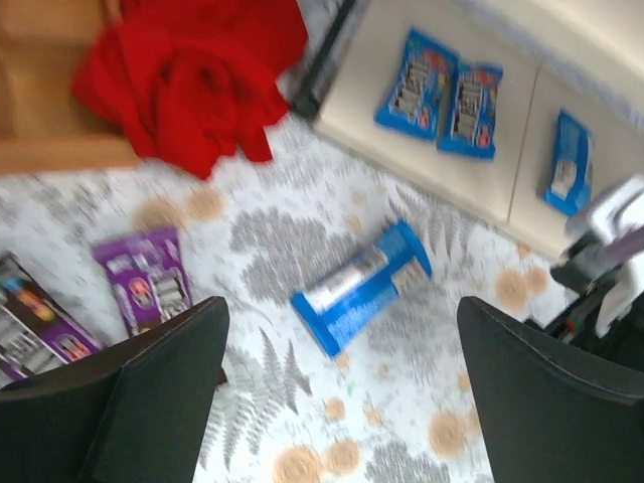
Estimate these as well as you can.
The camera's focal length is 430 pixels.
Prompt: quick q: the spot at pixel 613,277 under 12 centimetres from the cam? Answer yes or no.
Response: No.

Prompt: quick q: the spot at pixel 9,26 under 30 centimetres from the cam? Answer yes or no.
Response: No.

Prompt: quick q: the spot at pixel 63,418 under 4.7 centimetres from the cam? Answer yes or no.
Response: No.

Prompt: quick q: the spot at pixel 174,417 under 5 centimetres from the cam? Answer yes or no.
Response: No.

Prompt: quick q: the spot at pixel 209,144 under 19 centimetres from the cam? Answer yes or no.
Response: No.

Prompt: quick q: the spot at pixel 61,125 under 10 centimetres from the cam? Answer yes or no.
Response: No.

